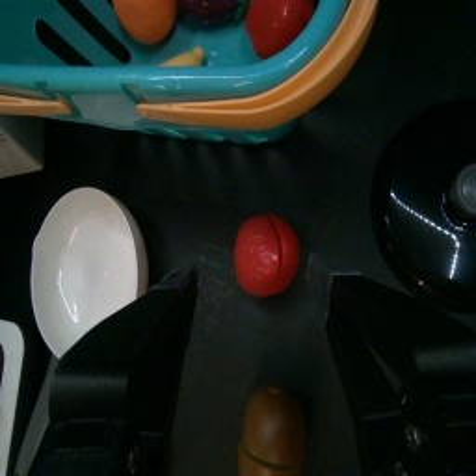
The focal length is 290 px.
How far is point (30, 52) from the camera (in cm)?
22.8
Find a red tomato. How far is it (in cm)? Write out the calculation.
Location: (264, 255)
Edge pixels: (235, 255), (300, 255)
Size in pixels = 300 - 235 = 65 px
Real size: about 4.4 cm
Depth = focal length * real size / size in pixels = 290 * 4.4 / 65 = 19.6 cm
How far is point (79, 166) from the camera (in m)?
0.308
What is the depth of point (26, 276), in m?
0.309
